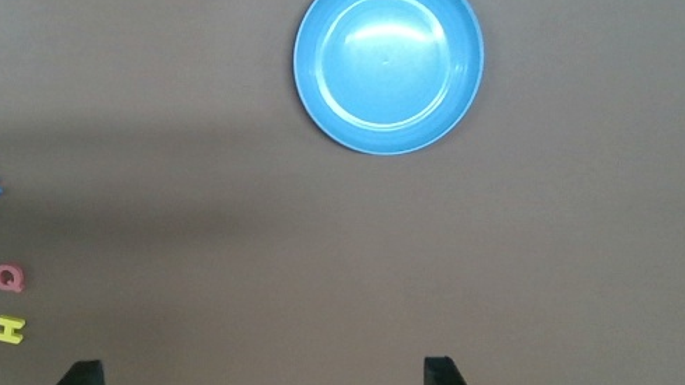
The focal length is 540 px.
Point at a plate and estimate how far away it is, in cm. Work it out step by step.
Location: (387, 53)
Endpoints: (294, 58), (482, 58)
Size in the image = 482 - 294 = 188 px
Real size ~ 19.5 cm
Distance from the camera = focal length * real size / size in the image = 540 * 19.5 / 188 = 56.0 cm
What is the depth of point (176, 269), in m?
0.633
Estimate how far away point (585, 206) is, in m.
0.611
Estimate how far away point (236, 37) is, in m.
0.577
